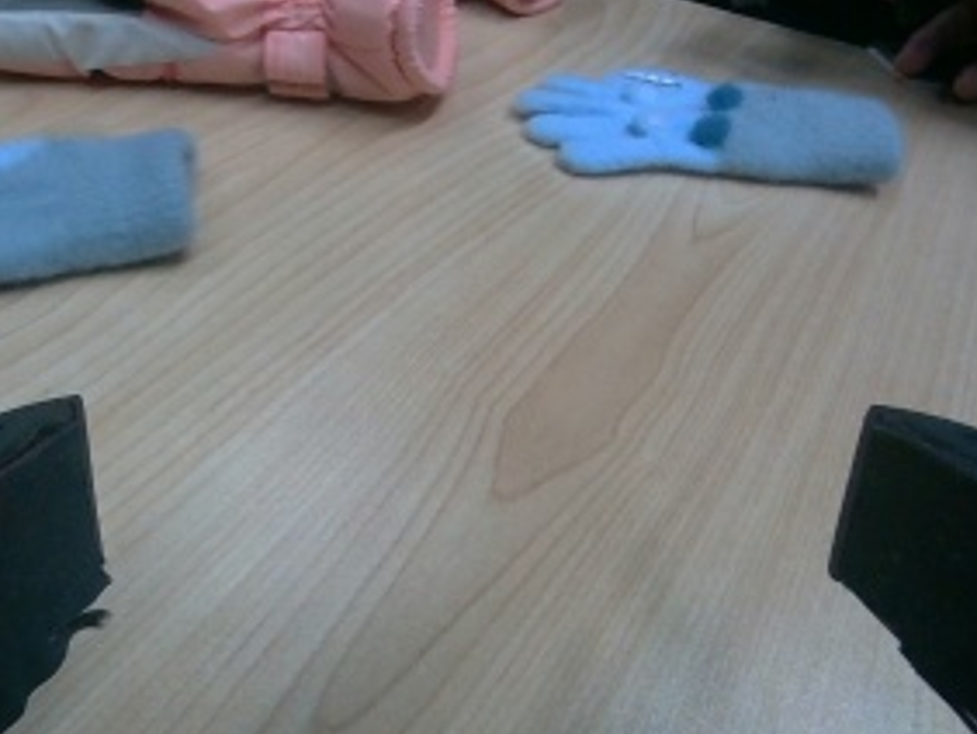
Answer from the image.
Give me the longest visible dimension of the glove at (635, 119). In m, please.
0.13 m

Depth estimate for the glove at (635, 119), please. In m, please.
0.27 m

